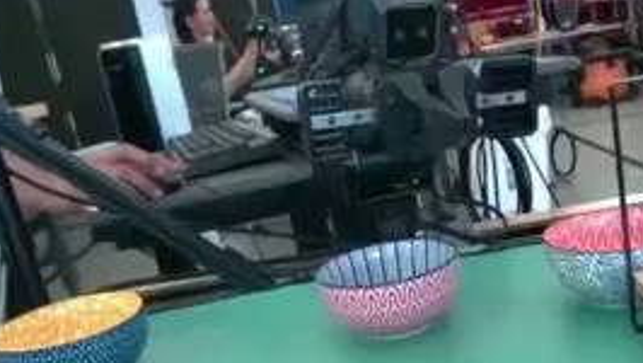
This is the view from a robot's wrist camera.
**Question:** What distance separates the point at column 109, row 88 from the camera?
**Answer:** 2234 millimeters

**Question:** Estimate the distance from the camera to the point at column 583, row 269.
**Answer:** 590 millimeters

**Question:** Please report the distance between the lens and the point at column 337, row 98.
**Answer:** 600 millimeters

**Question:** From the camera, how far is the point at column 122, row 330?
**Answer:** 645 millimeters

